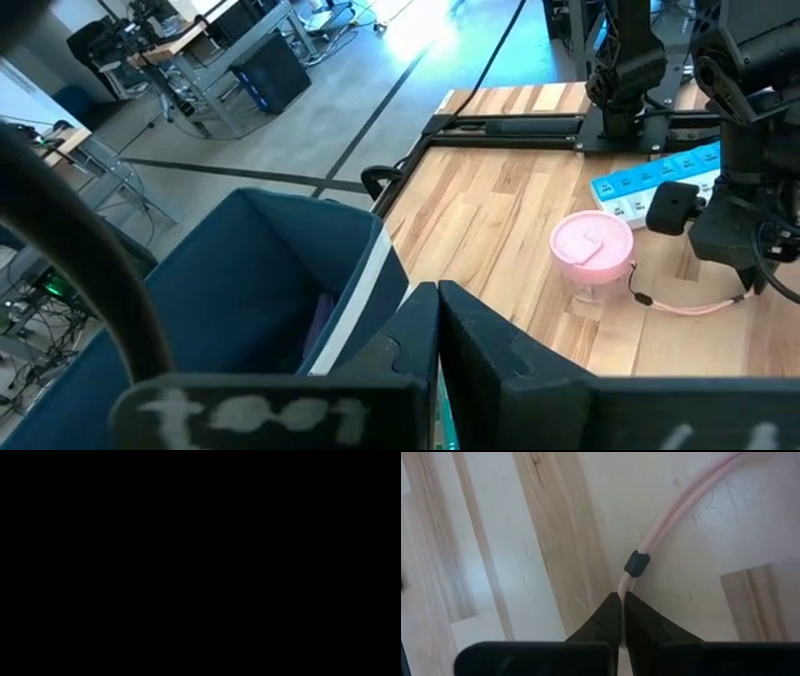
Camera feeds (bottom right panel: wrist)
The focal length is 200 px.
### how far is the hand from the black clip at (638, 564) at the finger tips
2.3 cm.

